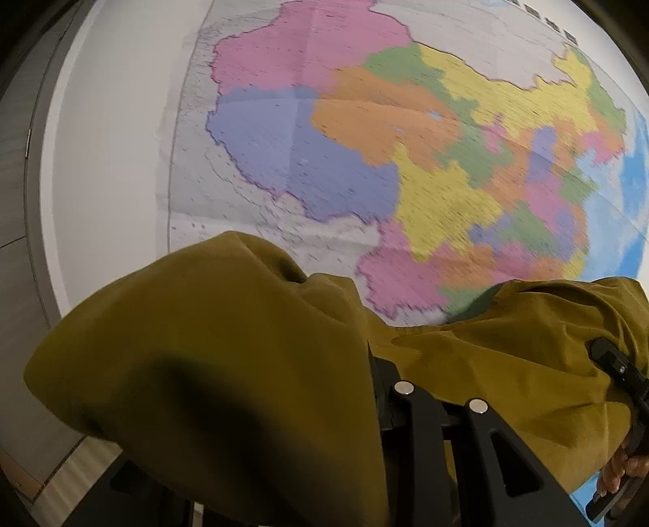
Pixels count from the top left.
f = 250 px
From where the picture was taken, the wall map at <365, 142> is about 0.253 m away.
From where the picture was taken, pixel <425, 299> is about 0.308 m away.
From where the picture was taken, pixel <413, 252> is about 0.290 m away.
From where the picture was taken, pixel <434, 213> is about 0.265 m away.
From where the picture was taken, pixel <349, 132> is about 0.253 m away.
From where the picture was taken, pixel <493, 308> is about 0.274 m away.
